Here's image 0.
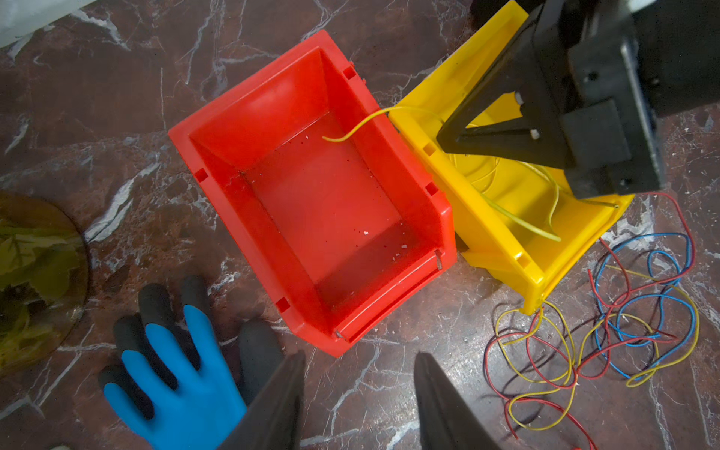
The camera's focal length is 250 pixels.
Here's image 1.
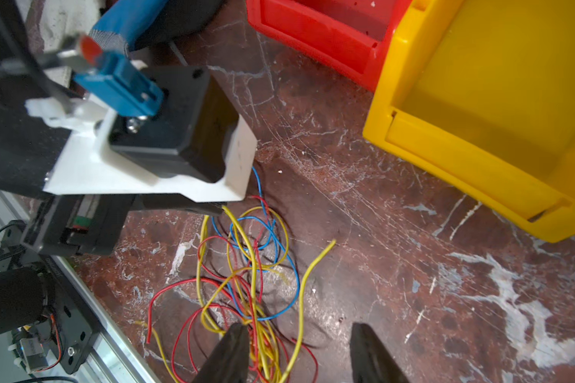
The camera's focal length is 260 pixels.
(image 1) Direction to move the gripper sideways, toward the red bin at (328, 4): right.
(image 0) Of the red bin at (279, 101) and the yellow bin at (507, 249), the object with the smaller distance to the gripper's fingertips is the yellow bin.
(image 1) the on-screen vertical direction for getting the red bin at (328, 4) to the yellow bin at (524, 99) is down
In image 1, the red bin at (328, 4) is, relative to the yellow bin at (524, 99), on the left.
